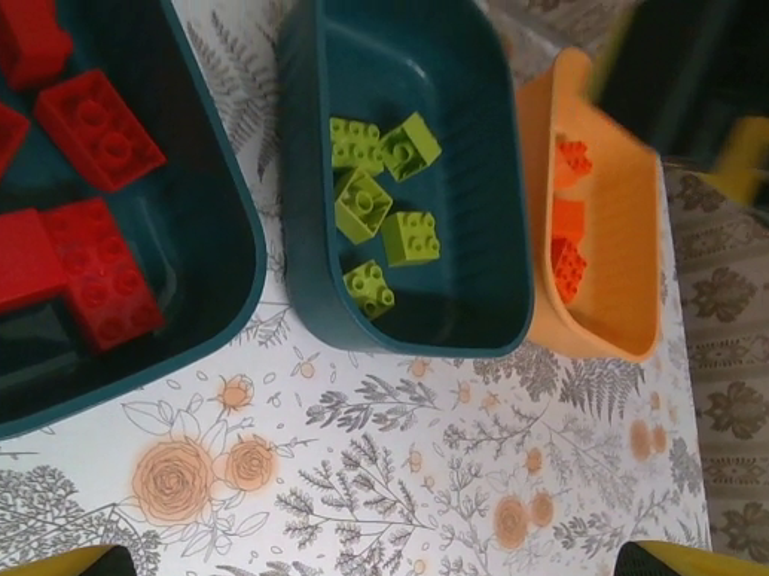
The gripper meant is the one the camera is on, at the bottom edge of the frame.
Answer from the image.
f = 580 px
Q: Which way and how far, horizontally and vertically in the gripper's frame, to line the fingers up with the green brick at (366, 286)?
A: Move 0.1 centimetres left and 4.1 centimetres down.
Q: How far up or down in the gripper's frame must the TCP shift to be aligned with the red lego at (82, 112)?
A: Shift 5.8 centimetres up.
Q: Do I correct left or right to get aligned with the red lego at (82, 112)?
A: Left for the red lego at (82, 112).
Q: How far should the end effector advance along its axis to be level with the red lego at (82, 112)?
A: 21.2 centimetres or so.
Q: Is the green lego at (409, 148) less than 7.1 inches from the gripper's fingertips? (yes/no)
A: no
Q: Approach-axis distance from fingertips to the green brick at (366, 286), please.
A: 26.0 centimetres or so.
